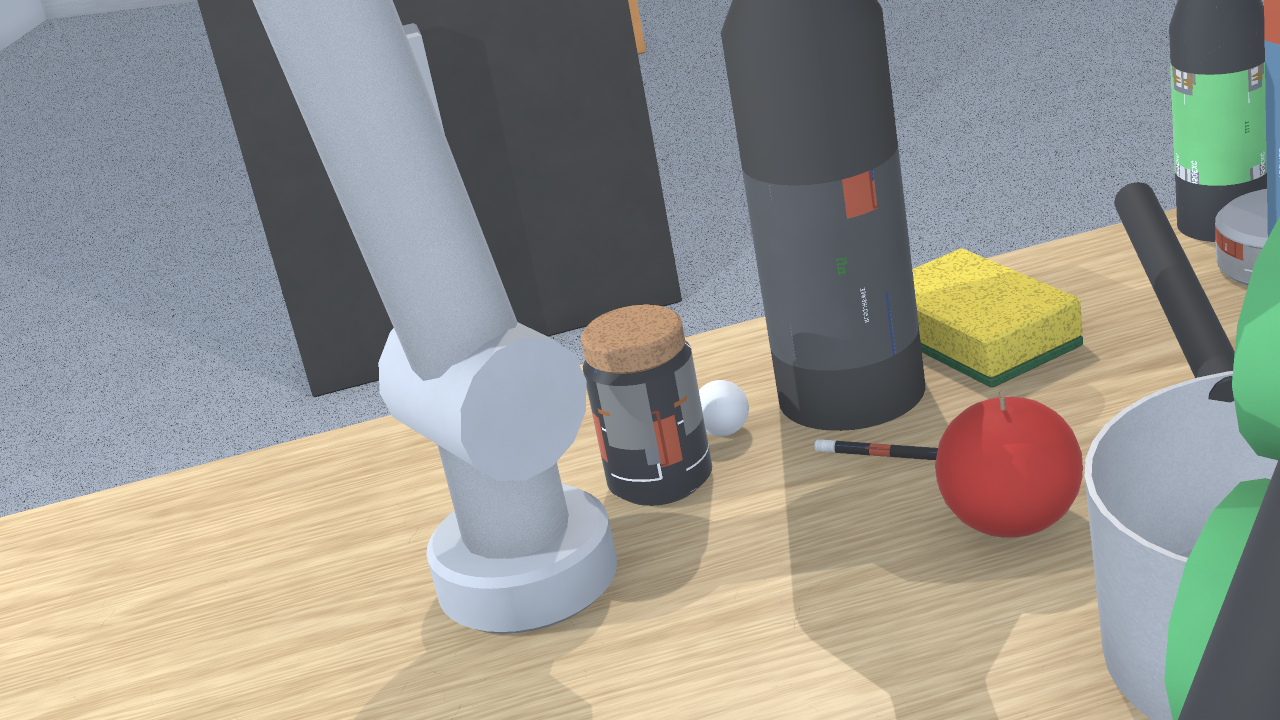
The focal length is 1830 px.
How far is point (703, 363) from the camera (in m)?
1.161
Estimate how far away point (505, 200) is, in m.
2.646
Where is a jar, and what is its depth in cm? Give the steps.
Pixel: (646, 405)
Endpoints: (626, 307), (665, 503)
Apparent size = √((665 - 626)² + (503 - 307)²) = 200 px
Actual size ≈ 11.1 cm
Distance = focal length · actual size / apparent size = 1830 · 11.1 / 200 = 101.6 cm
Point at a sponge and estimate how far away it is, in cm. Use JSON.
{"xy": [992, 317], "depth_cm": 107.9}
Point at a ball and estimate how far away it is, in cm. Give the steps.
Pixel: (723, 407)
Endpoints: (720, 380), (730, 434)
Apparent size = √((730 - 720)² + (434 - 380)²) = 55 px
Actual size ≈ 3.2 cm
Distance = focal length · actual size / apparent size = 1830 · 3.2 / 55 = 106.5 cm
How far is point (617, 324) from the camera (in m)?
1.001
